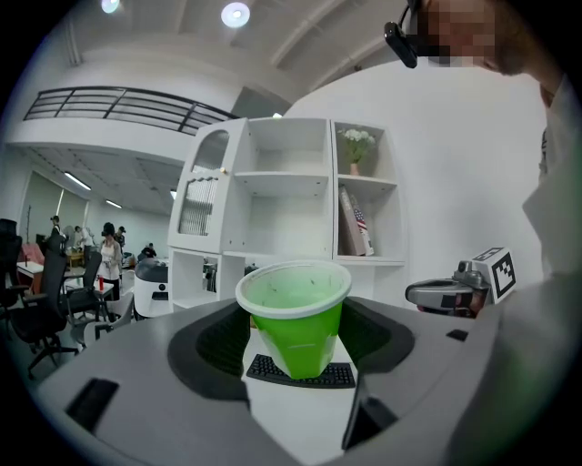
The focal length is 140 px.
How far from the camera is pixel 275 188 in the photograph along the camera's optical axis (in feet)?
2.08

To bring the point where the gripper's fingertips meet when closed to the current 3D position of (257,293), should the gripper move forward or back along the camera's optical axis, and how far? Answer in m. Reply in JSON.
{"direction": "back", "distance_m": 0.021}

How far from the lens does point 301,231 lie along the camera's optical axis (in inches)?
27.89

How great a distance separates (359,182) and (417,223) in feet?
1.19

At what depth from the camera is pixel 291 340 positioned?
0.06 metres

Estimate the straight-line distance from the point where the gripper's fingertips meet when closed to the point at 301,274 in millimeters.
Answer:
23

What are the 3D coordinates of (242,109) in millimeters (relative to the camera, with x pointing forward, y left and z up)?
(1959, 917, 2252)

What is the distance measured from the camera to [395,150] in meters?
0.47

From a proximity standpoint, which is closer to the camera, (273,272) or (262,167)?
(273,272)

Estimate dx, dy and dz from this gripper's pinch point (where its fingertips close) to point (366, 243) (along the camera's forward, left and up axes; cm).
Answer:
(38.5, -28.3, 0.6)

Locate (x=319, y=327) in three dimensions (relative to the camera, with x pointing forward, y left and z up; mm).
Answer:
(61, -14, -49)

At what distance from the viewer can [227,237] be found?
52.0 cm

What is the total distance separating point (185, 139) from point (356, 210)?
2.45 m

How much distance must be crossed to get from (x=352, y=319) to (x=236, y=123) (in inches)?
32.05

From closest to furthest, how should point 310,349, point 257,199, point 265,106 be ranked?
point 310,349 < point 257,199 < point 265,106

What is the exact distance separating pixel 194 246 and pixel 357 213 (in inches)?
26.26

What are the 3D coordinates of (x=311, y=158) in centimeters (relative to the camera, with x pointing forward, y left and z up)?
(75.2, -11.5, 42.9)

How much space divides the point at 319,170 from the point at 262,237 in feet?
1.61

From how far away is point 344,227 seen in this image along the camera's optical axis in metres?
0.51

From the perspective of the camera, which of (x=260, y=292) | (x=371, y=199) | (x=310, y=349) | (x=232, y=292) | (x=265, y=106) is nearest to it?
(x=310, y=349)

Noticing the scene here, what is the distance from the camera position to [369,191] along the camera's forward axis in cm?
56.1

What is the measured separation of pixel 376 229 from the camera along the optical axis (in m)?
0.64

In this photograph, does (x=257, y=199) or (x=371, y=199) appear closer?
(x=371, y=199)

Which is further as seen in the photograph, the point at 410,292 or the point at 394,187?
the point at 394,187

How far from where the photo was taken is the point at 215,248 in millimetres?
468

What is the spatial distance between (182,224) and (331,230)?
0.62 meters

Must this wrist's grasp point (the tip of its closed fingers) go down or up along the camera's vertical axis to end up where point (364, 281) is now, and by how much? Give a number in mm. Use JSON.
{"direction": "down", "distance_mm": 232}
